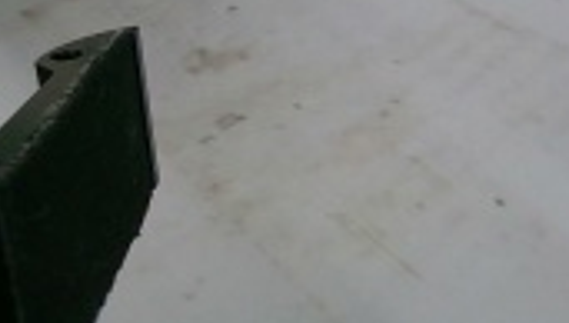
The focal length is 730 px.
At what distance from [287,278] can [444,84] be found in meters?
0.084

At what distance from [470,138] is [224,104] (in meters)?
0.076

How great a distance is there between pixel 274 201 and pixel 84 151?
0.113 meters

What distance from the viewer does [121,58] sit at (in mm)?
101

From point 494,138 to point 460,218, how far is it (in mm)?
32

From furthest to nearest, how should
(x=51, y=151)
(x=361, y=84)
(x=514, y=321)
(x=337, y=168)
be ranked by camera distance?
(x=361, y=84)
(x=337, y=168)
(x=514, y=321)
(x=51, y=151)

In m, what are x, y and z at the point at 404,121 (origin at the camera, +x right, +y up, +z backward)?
(0.036, 0.012, -0.214)

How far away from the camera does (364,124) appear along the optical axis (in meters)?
0.215

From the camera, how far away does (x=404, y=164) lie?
20.3 centimetres

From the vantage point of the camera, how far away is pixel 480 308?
0.559ft

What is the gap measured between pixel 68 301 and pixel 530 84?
0.176 meters

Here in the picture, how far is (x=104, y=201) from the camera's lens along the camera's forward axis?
9.3cm

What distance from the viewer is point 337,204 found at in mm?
196

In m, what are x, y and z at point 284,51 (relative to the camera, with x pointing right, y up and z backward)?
(0.001, 0.037, -0.242)

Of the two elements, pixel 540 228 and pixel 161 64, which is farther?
pixel 161 64

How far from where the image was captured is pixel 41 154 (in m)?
0.079

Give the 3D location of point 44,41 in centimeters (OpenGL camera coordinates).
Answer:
(-8.2, 4.2, -25.6)

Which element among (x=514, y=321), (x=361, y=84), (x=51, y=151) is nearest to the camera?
(x=51, y=151)

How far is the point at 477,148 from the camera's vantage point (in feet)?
0.672

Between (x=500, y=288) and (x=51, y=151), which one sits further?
(x=500, y=288)

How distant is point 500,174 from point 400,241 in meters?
0.036

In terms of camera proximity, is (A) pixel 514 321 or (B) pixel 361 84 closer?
(A) pixel 514 321

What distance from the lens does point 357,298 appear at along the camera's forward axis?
17.6 centimetres
